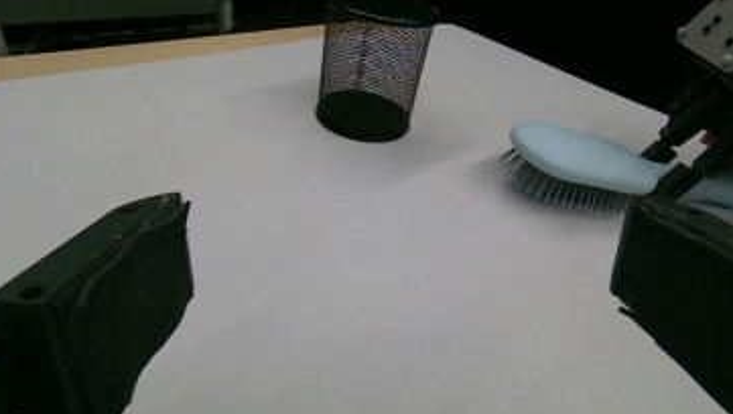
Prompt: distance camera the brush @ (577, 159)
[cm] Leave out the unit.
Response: 30.8

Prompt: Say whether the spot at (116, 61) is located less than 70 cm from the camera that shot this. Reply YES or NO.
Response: YES.

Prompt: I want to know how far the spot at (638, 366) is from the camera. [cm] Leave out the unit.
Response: 22.8

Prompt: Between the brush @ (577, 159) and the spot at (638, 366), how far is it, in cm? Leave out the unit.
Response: 14.3

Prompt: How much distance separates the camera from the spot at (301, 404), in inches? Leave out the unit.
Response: 7.3

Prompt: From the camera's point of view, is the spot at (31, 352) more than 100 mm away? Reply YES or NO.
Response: NO.

